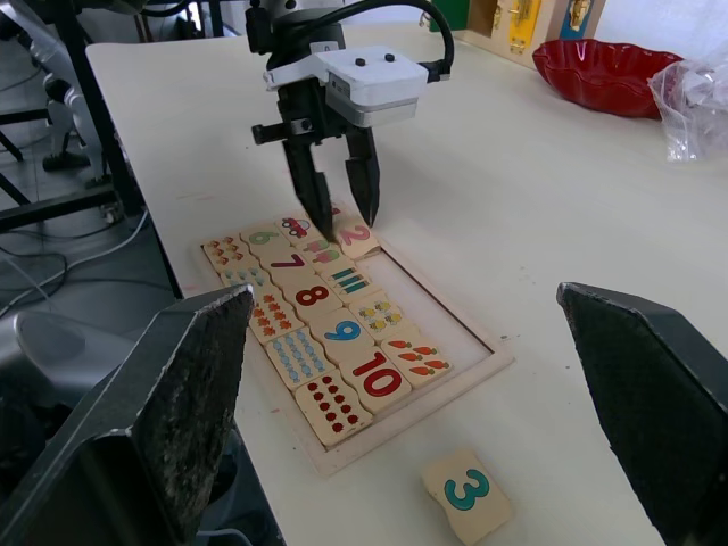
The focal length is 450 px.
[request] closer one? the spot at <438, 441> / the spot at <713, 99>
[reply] the spot at <438, 441>
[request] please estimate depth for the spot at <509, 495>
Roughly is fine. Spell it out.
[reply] twenty centimetres
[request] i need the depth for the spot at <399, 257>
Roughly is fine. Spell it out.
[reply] thirty-two centimetres
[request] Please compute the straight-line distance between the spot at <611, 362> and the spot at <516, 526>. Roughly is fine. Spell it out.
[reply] fourteen centimetres
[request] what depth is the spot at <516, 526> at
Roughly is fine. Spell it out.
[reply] nineteen centimetres
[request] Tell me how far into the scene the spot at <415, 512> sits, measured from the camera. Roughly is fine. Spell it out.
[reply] nineteen centimetres
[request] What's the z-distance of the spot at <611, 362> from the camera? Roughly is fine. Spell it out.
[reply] eight centimetres
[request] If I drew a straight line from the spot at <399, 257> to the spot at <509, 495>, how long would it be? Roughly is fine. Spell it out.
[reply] seventeen centimetres
